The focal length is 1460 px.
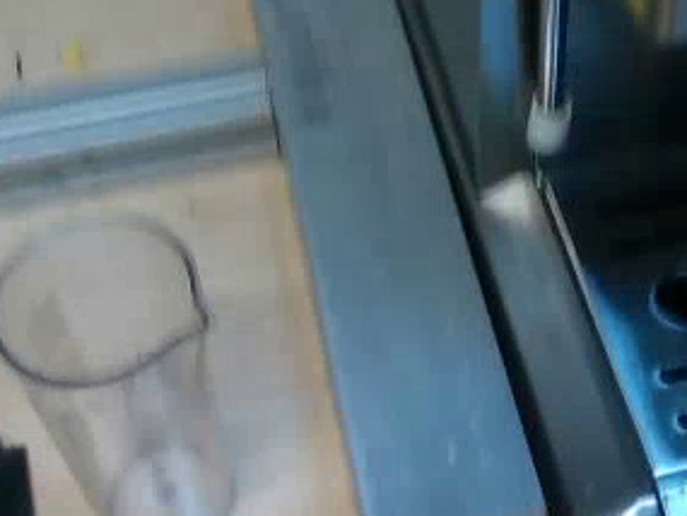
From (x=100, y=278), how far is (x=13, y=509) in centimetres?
29.9

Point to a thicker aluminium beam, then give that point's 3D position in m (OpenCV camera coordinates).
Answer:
(357, 307), at (0.004, 0.015, 0.452)

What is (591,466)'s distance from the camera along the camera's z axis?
0.41 meters

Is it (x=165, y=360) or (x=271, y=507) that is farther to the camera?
(x=271, y=507)

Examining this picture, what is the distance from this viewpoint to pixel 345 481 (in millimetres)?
475

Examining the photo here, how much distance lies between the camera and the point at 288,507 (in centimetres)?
47.2

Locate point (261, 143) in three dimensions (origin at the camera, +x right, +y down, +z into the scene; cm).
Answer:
(-3.1, -4.3, 55.1)

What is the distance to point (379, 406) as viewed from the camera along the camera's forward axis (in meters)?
0.43

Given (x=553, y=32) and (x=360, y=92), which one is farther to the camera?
(x=360, y=92)

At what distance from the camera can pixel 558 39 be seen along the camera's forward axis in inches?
16.36

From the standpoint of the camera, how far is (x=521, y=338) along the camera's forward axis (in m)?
0.44

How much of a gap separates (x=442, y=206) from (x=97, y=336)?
0.12 m

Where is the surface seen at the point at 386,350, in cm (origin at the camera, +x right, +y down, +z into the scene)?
(1.3, 2.8, 44.2)

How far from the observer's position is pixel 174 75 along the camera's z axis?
0.55 metres

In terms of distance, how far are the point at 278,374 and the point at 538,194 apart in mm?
109

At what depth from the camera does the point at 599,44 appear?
1.409ft

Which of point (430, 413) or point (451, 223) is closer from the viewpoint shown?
point (430, 413)

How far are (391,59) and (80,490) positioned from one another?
17.9 cm
